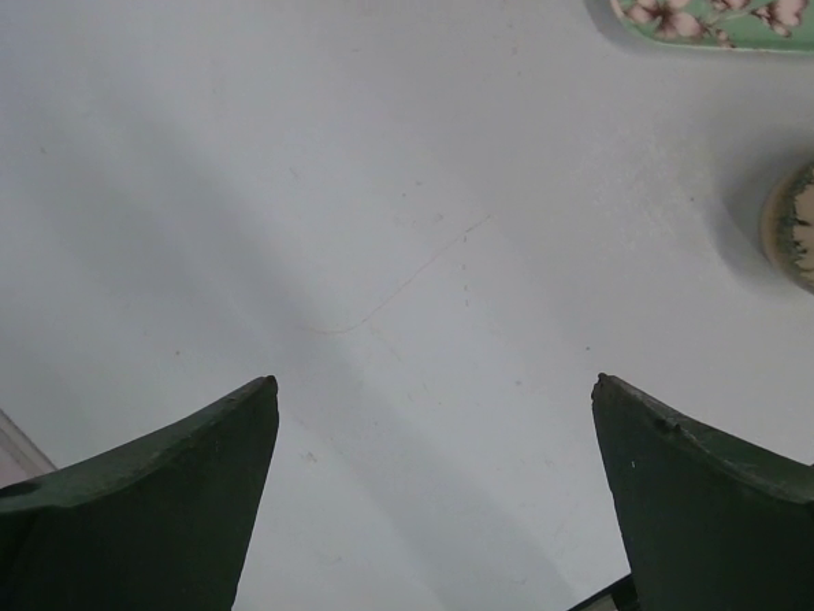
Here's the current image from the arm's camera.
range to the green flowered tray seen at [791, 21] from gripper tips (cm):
37.0
